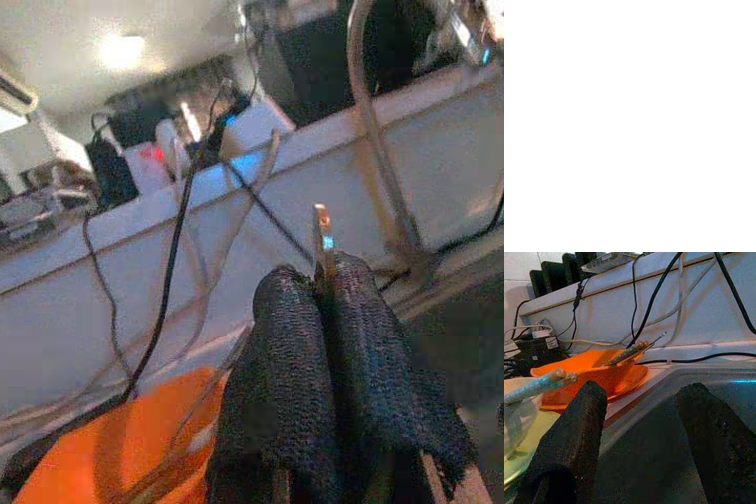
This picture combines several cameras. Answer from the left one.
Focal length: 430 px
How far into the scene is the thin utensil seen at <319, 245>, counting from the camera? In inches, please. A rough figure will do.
4 inches
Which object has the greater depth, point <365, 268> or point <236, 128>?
Point <236, 128>
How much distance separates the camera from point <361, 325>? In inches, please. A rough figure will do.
3 inches
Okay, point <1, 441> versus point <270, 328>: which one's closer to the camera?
Point <270, 328>
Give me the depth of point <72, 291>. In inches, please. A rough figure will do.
18 inches
